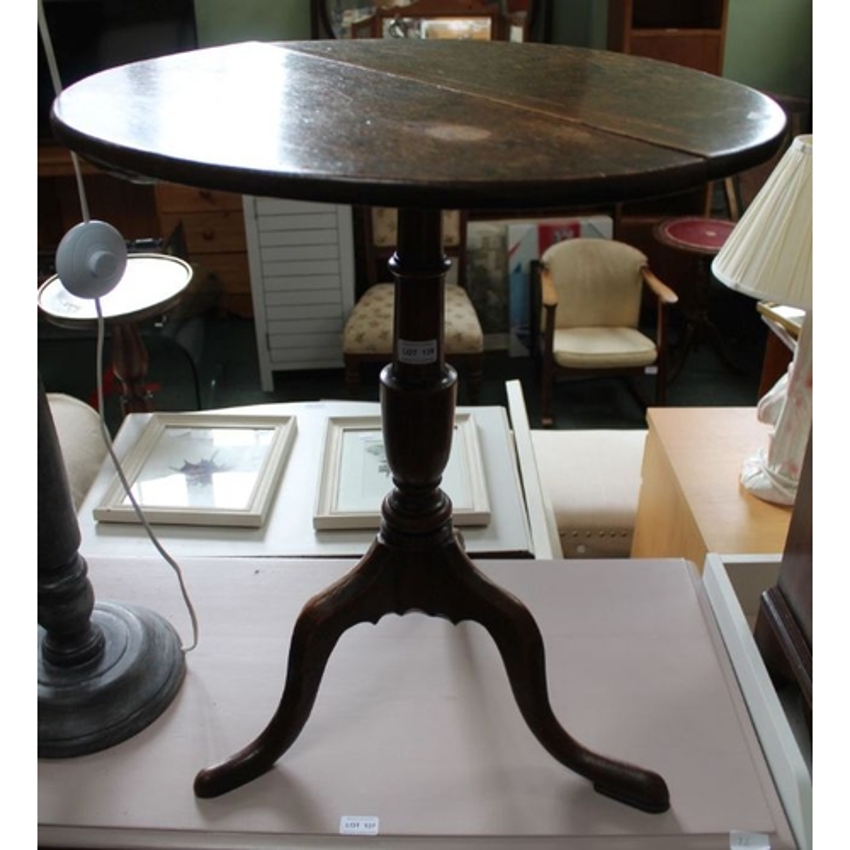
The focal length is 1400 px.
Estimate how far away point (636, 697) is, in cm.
155.9
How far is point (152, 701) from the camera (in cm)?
154.2
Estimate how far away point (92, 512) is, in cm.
202.9
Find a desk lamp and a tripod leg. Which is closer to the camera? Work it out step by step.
Desk lamp: pixel (789, 284), depth ≈ 185.7 cm
Tripod leg: pixel (536, 691), depth ≈ 147.8 cm
Comparison: 147.8 < 185.7
Closer to the camera: tripod leg
